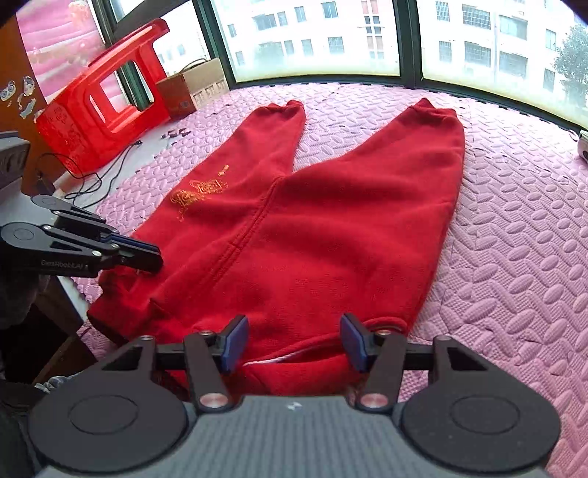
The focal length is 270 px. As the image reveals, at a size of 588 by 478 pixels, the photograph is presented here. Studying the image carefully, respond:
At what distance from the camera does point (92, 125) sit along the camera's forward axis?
55.1 cm

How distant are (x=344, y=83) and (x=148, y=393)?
773 mm

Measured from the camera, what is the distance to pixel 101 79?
0.517 meters

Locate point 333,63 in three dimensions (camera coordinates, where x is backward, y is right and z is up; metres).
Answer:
(-0.621, 0.112, 0.530)

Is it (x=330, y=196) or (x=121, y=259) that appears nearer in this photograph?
(x=121, y=259)

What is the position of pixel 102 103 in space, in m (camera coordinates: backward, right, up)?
(-0.794, -0.791, 0.627)

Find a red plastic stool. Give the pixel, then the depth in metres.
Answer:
(99, 96), 0.766 metres

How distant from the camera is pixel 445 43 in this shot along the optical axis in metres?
0.422

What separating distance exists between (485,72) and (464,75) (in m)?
0.058

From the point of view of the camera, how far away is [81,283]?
30.9 cm

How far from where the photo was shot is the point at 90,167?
63.9 centimetres

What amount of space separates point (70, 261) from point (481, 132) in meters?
0.591

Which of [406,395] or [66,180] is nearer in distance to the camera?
[406,395]

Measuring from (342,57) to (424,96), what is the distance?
0.258 meters

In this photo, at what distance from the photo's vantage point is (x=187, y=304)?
0.732ft

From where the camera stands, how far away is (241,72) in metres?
0.772

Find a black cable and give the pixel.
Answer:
(99, 181)

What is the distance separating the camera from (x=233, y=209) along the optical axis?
11.68 inches

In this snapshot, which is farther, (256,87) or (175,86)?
(256,87)

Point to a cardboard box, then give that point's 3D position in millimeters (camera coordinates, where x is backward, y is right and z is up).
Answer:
[191, 88], at (-668, -305, 496)
